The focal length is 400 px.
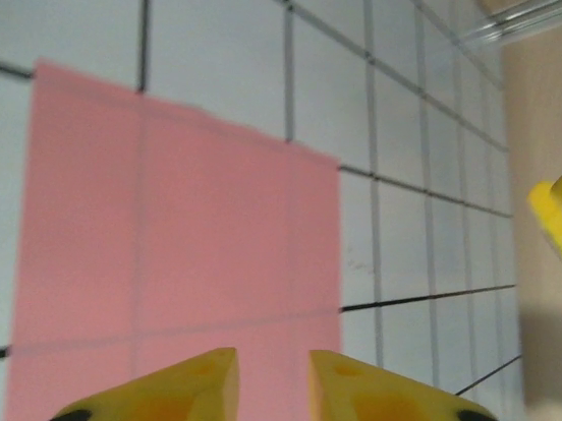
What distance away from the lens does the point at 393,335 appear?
32.3 centimetres

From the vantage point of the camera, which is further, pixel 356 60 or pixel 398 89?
pixel 398 89

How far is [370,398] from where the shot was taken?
7.1 centimetres

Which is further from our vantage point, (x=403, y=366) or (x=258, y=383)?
(x=403, y=366)

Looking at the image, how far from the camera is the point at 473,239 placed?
18.98 inches

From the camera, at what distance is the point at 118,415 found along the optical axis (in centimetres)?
6.1

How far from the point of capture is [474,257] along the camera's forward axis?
0.479 metres

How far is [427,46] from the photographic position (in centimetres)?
43.0

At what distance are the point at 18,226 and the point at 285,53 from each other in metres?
0.186

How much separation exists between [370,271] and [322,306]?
6.4cm

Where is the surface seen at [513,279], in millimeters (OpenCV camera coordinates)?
(337, 100, 589)

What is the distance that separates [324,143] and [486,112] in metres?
0.392

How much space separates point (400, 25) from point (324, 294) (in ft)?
0.897

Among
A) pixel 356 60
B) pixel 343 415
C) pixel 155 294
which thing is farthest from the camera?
pixel 356 60

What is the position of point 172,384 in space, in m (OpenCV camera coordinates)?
(-0.020, 0.032, 0.071)

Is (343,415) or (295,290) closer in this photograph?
(343,415)

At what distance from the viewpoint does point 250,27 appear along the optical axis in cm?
23.7

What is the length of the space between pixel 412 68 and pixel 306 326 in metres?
0.282

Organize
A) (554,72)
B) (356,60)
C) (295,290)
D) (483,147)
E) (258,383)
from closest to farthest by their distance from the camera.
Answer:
(258,383), (295,290), (356,60), (483,147), (554,72)

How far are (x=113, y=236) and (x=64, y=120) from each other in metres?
0.049

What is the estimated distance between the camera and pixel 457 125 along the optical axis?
0.476 m

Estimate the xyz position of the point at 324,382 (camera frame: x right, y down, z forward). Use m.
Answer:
(0.008, 0.031, 0.073)

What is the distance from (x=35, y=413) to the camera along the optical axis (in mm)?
136
